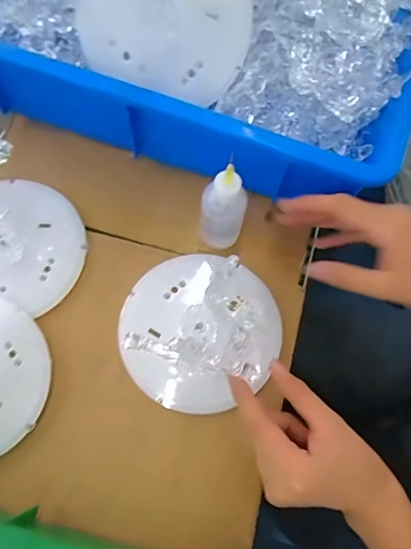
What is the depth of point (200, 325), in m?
0.34
